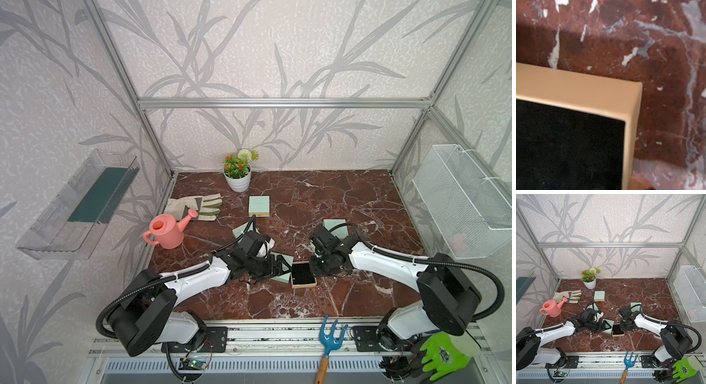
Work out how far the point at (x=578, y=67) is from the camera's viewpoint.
0.111 meters

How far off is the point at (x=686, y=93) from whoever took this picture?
0.101 meters

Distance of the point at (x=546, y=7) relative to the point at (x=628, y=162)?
0.073 meters

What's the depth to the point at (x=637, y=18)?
0.095 meters

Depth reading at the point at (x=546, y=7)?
0.104 meters

